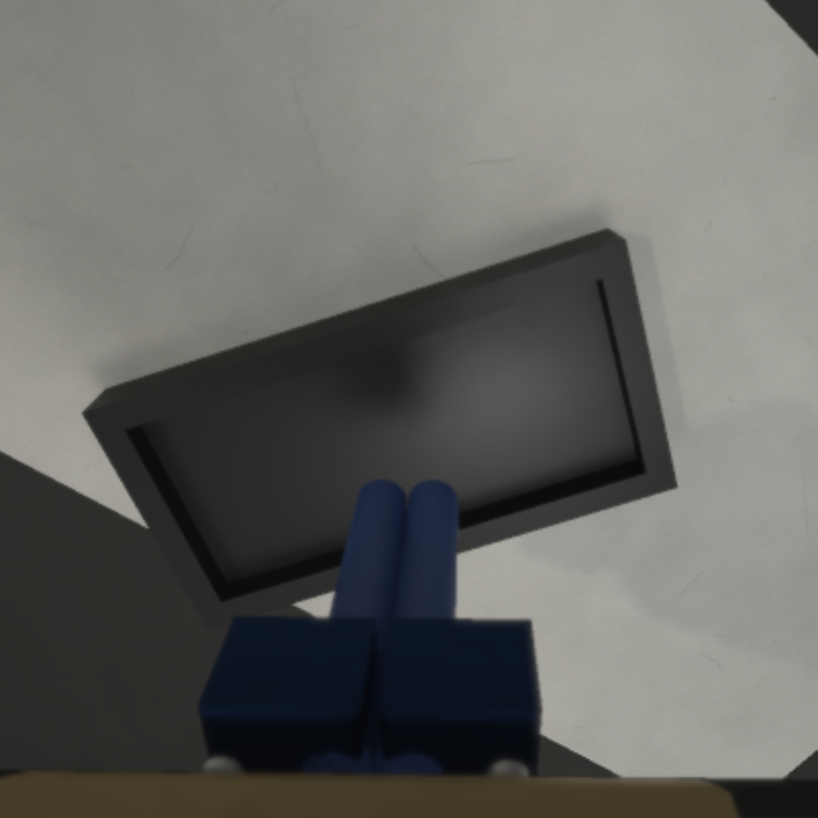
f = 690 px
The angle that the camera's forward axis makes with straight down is 25 degrees.
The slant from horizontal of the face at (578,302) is 0 degrees.
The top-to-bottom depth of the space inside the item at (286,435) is 0.008 m.
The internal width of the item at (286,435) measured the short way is 0.056 m.
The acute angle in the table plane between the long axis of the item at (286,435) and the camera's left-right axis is 19 degrees.
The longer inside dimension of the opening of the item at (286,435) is 0.121 m.
